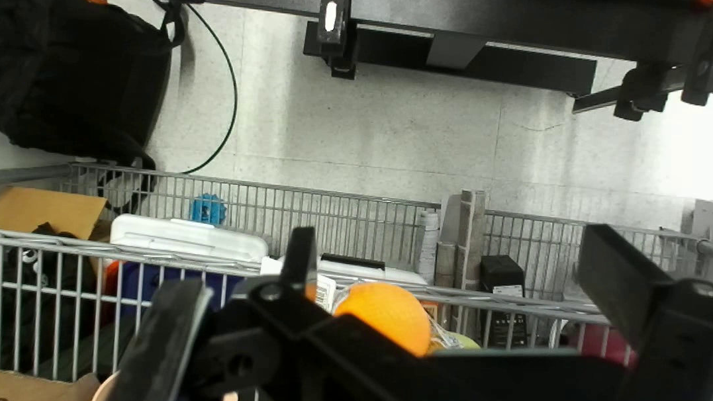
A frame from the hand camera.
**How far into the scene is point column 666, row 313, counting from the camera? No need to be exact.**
10 centimetres

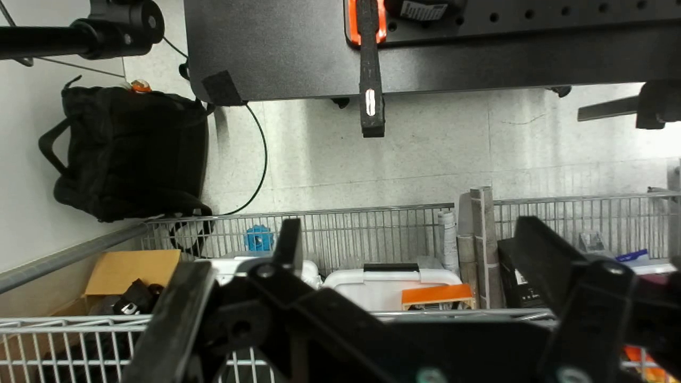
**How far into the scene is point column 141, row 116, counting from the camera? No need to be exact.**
82 centimetres

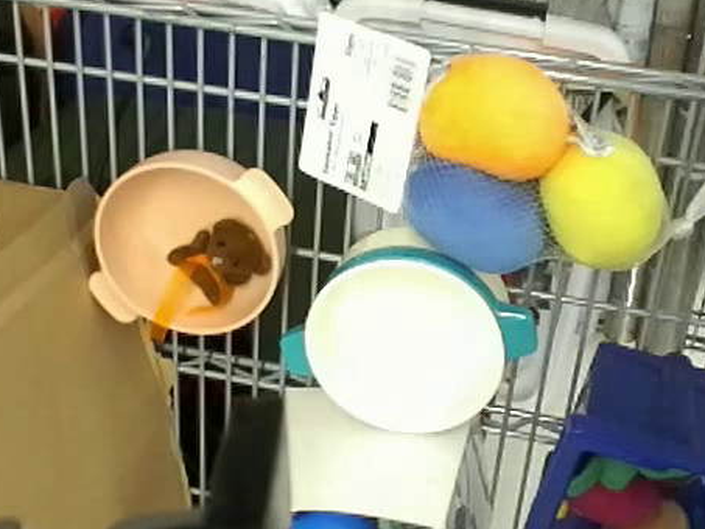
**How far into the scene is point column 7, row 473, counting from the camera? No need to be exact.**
68 centimetres

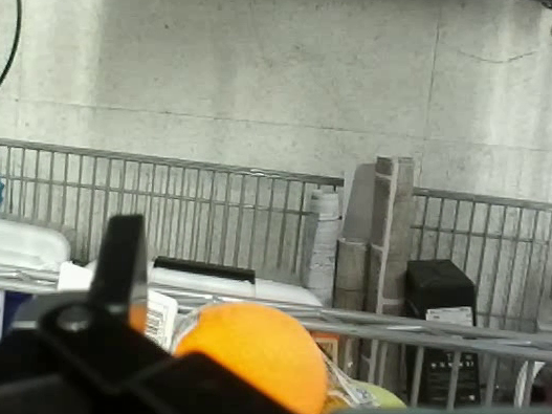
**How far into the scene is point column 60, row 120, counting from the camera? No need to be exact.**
115 centimetres

